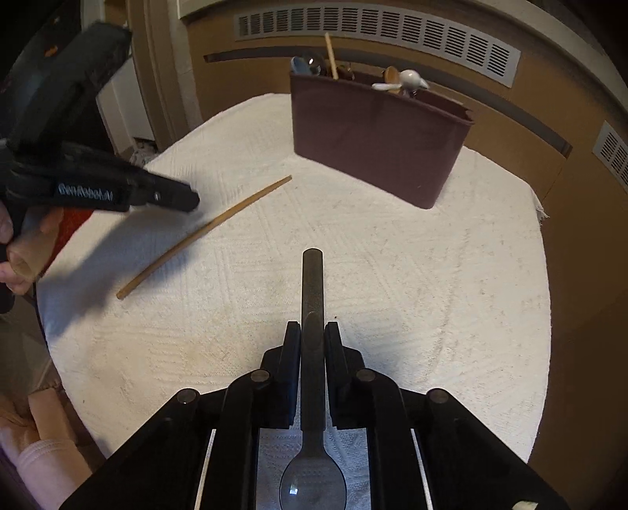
Operator: Tell me how far into the scene pixel (382, 264) sits, measured from the camera. In centimeters, please.
Robot: Maybe 18.5 cm.
Operator: Can you tell how far pixel (148, 130) is from the camera? In centimeters, please.
Robot: That's 114.3 cm.
Operator: Along the viewing direction, how far away is pixel (398, 220)? In centimeters, please.
Robot: That's 21.2 cm.
